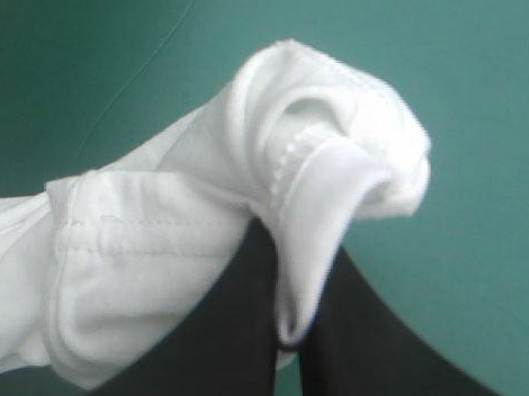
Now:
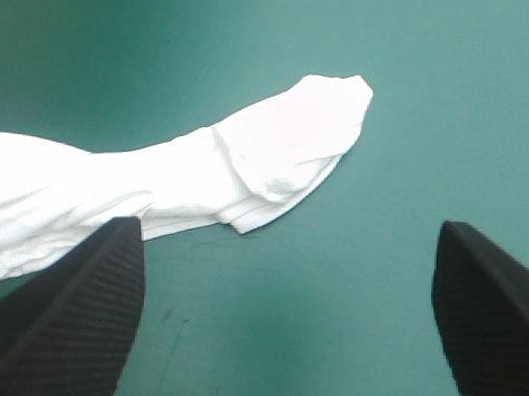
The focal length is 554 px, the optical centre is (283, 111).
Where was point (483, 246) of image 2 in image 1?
on the gripper
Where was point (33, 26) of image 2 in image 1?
out of view
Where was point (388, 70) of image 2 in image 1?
[489, 53]
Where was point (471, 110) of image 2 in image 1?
out of view
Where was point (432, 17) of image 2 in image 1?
out of view
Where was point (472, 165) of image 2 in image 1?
out of view
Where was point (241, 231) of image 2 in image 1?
hidden
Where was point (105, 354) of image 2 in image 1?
on the gripper
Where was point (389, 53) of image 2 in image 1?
[493, 22]
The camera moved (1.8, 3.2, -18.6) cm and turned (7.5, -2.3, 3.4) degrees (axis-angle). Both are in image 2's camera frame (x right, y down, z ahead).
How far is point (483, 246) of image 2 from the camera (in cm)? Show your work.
Same point in image 1: it moves with the camera, so can't triangulate
Depth ~ 10.5 cm
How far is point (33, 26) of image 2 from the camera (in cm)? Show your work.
Same point in image 1: out of view, so can't triangulate
Depth ~ 43.5 cm
